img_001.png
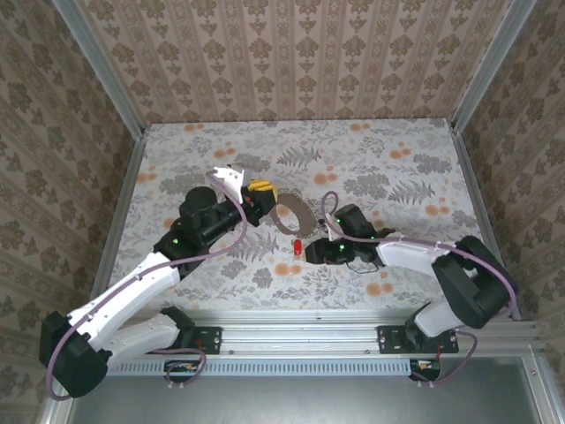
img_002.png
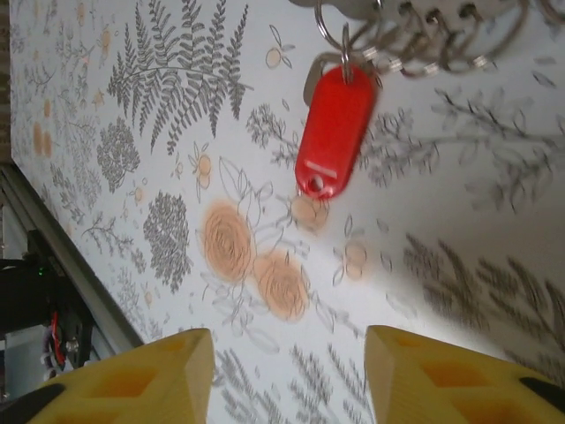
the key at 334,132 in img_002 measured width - 2.1 centimetres.
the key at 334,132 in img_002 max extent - 4.8 centimetres.
